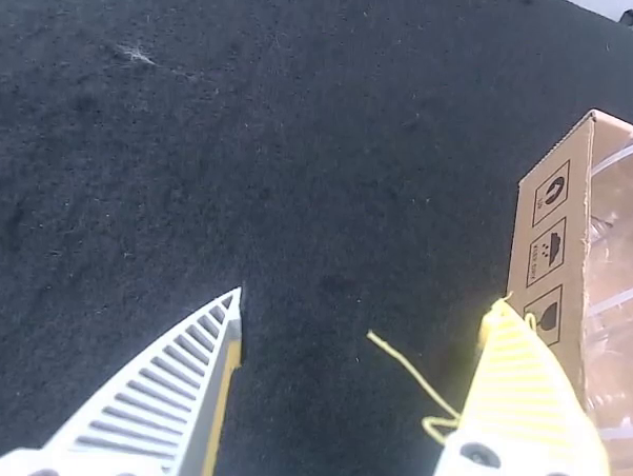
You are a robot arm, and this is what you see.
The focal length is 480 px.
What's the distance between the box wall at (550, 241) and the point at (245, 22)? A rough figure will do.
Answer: about 21 centimetres
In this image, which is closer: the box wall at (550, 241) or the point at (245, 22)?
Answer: the box wall at (550, 241)
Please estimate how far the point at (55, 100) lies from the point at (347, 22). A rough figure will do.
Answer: about 18 centimetres
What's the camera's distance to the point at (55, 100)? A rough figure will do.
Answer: about 23 centimetres
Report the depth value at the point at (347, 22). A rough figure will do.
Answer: about 31 centimetres
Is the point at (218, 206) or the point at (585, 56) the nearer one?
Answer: the point at (218, 206)
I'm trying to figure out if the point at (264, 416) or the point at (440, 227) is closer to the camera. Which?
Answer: the point at (264, 416)
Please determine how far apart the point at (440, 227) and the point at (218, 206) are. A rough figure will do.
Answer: about 10 centimetres
